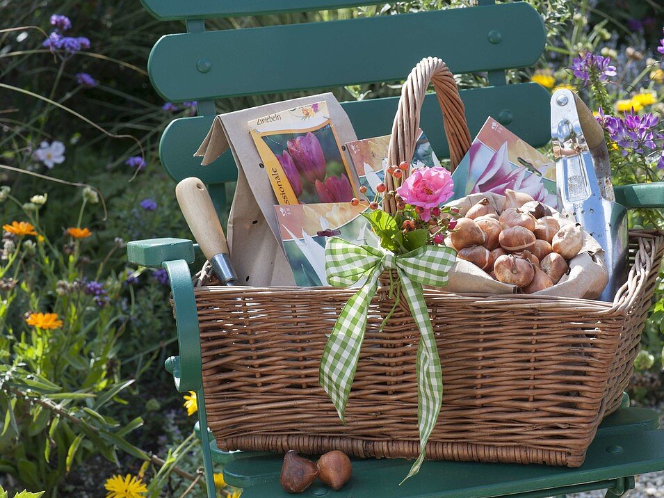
Range to the green bench slat at x=473, y=476?
[A] 70 centimeters
[B] 117 centimeters
-> B
please estimate depth for the brown paper bag at x=258, y=191
[A] 134 centimeters
[B] 78 centimeters
[C] 394 centimeters
[D] 230 centimeters
-> A
Can you tell how far point x=269, y=322 is from the camera?
[A] 28 centimeters
[B] 45 centimeters
[C] 73 centimeters
[D] 119 centimeters
-> D
Is the woven basket handle or is point x=490, y=104 the farther one from the camera?
[A] point x=490, y=104
[B] the woven basket handle
-> A
Verify: point x=381, y=114 has smaller depth from the camera than the wicker basket.
[A] No
[B] Yes
-> A
Identify whichever of point x=569, y=208 and the green gingham ribbon bow lies farther from the camera.
[A] point x=569, y=208
[B] the green gingham ribbon bow
-> A
How far would I have to move to get from the brown paper bag at x=258, y=191 to the wicker basket at x=479, y=346 in a straight line?
[A] 49 centimeters
[B] 33 centimeters
[C] 23 centimeters
-> B
Not the pixel distance, the real one: how far is the green bench slat at x=473, y=476 from point x=490, y=104?
[A] 58 centimeters
[B] 120 centimeters
-> A
